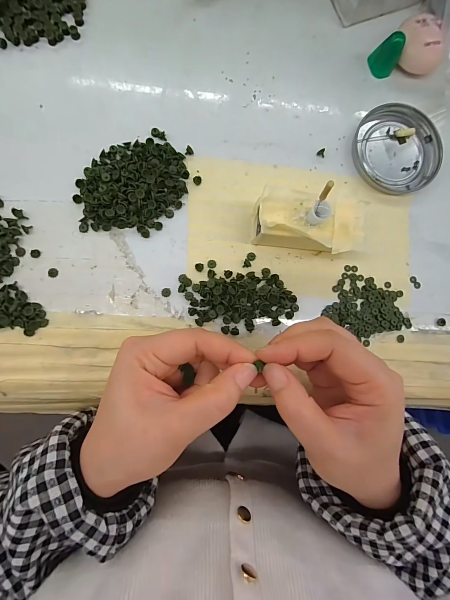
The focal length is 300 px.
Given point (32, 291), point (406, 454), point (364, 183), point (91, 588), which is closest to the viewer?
point (91, 588)

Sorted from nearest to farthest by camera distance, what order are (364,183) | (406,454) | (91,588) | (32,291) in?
(91,588)
(406,454)
(32,291)
(364,183)

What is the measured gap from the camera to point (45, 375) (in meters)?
0.219

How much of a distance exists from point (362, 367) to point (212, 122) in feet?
0.743

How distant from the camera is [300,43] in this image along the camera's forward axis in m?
0.272

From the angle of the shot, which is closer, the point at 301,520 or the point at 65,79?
the point at 301,520

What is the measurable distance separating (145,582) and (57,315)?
0.179 meters

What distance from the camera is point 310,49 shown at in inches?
10.75

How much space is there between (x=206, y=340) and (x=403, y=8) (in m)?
0.365

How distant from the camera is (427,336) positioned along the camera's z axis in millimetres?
259

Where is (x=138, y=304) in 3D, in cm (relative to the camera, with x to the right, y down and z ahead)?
(-6.9, 0.3, 23.8)

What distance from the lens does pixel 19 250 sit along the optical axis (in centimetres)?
23.2

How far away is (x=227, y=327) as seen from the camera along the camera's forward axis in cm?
24.1

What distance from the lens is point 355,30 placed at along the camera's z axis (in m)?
0.280

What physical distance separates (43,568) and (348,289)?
0.289 m

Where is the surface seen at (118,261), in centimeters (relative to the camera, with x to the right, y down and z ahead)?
(-8.5, -3.1, 24.0)

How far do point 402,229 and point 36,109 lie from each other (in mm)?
323

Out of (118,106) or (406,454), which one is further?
(118,106)

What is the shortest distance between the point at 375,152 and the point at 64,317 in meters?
0.298

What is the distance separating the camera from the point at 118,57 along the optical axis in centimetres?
25.6

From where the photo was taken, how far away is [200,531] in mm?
201

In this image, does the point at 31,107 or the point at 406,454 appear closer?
the point at 406,454

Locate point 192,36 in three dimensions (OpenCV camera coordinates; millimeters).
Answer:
(-29, -230, 262)
